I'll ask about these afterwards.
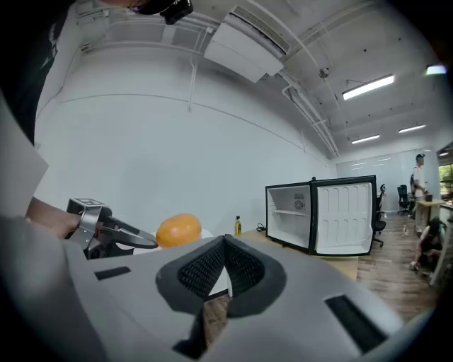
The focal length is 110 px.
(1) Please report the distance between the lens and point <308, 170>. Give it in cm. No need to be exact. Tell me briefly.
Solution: 210 centimetres or so.
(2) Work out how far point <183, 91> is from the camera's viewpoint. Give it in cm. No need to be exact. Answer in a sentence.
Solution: That's 85 centimetres.
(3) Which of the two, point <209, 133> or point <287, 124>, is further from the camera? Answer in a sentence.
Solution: Point <287, 124> is the more distant one.
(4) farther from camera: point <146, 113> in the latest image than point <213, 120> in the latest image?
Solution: Nope.
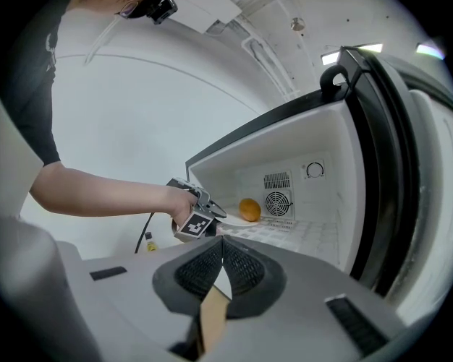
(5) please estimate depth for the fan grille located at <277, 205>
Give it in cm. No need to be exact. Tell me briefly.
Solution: Looks like 32 centimetres.
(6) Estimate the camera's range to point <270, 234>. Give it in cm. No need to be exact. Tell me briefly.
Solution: Maybe 23 centimetres.
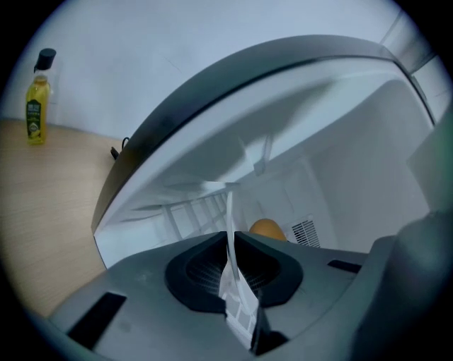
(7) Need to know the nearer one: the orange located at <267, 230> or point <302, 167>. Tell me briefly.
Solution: the orange located at <267, 230>
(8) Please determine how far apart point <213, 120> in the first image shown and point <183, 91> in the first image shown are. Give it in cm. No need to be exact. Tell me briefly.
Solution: About 45 centimetres, straight-line.
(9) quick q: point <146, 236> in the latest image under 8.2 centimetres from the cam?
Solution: Nope.
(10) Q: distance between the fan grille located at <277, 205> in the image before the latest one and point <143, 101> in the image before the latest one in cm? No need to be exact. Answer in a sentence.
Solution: That's roughly 84 centimetres.
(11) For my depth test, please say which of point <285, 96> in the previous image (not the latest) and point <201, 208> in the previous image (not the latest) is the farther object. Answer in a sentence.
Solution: It would be point <285, 96> in the previous image (not the latest).
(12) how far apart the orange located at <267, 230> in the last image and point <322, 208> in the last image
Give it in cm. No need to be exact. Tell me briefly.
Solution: 14 centimetres or so.
